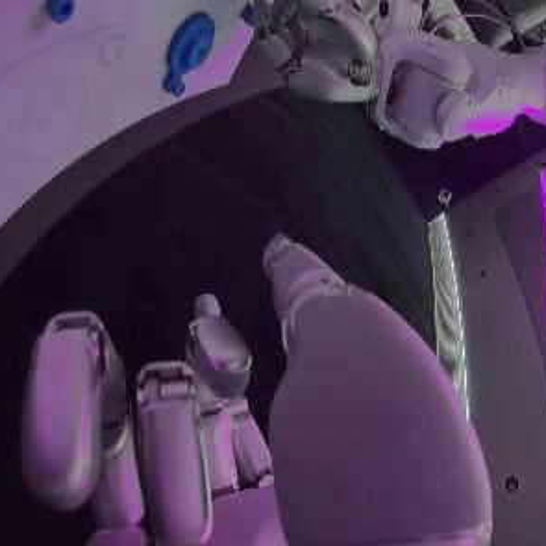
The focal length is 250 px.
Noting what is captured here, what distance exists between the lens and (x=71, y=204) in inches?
9.71

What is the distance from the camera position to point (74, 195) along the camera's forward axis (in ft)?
0.812

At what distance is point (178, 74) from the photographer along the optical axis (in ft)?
0.815

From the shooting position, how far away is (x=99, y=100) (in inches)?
7.24
